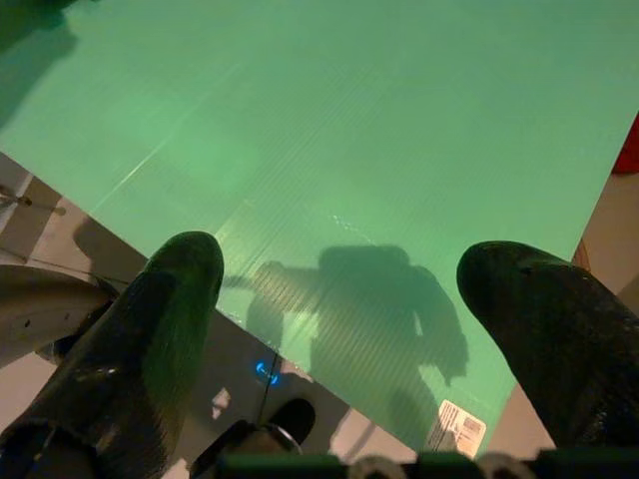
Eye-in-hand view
- pixel 48,227 to pixel 43,77 dist (centimeters): 65.4
- pixel 447,430 to pixel 141,373 dist (centimeters): 18.8
- pixel 130,223 to pixel 121,157 dist (centimeters): 4.8
- pixel 48,227 range from camera (centimeters): 81.6
